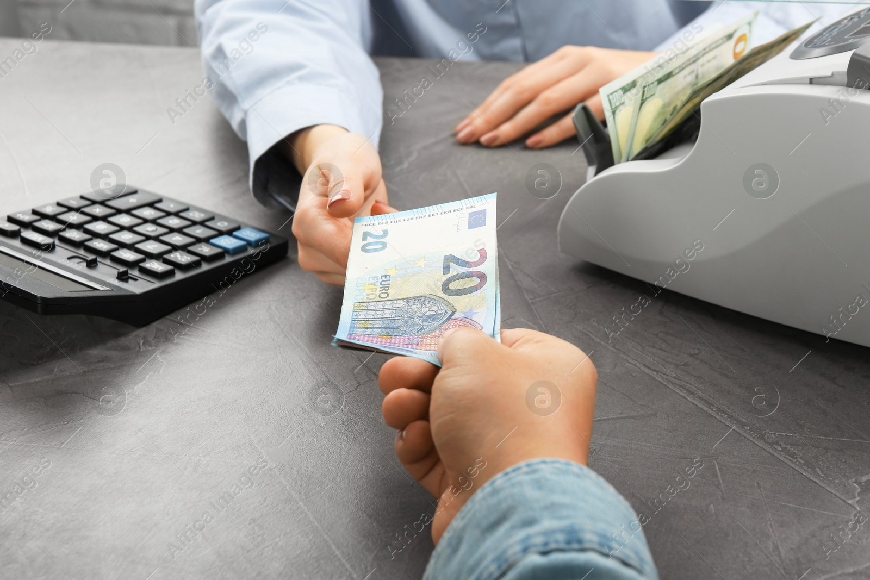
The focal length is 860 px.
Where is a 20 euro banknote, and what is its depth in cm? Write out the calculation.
Position in the image: (421, 278)
Opposite edges: (333, 343), (494, 224)
Size in pixels = sqrt((494 - 333)^2 + (343 - 224)^2) = 200 px
True size ≈ 10.9 cm
Depth = focal length * true size / size in pixels = 860 * 10.9 / 200 = 46.9 cm
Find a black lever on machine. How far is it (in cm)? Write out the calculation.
Position in the image: (592, 140)
Opposite edges: (581, 103), (602, 170)
Size in pixels = sqrt((602 - 581)^2 + (170 - 103)^2) = 70 px
True size ≈ 4.7 cm
Depth = focal length * true size / size in pixels = 860 * 4.7 / 70 = 57.7 cm
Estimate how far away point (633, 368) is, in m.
0.441
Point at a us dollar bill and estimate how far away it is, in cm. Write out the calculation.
Position in the image: (726, 80)
Opposite edges: (635, 155), (814, 21)
Size in pixels = sqrt((814 - 635)^2 + (155 - 21)^2) = 224 px
True size ≈ 13.2 cm
Depth = focal length * true size / size in pixels = 860 * 13.2 / 224 = 50.7 cm
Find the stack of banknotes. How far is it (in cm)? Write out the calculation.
Position in the image: (681, 85)
Opposite edges: (610, 130), (812, 23)
Size in pixels = sqrt((812 - 610)^2 + (130 - 23)^2) = 229 px
True size ≈ 14.2 cm
Depth = focal length * true size / size in pixels = 860 * 14.2 / 229 = 53.3 cm
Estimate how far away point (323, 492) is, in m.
0.372
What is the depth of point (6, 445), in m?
0.390
